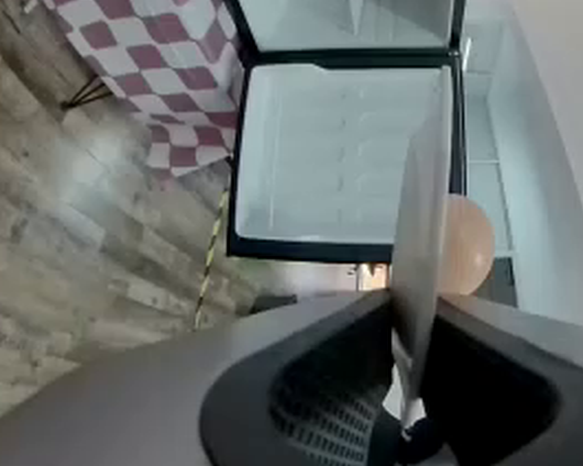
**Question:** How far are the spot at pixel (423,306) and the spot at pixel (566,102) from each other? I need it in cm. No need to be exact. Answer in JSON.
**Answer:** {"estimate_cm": 274}

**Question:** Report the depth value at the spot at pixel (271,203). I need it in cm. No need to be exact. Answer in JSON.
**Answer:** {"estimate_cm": 64}

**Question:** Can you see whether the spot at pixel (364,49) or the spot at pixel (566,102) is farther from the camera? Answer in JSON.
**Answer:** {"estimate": "spot at pixel (566,102)"}

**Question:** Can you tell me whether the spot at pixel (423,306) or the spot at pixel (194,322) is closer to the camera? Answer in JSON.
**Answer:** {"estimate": "spot at pixel (423,306)"}

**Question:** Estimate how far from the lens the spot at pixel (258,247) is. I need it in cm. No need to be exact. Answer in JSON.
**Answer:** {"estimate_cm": 66}

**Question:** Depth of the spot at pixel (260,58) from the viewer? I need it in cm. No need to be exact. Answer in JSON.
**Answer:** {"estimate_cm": 66}

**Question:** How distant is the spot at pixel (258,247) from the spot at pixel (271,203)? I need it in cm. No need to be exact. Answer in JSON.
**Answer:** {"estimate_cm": 9}

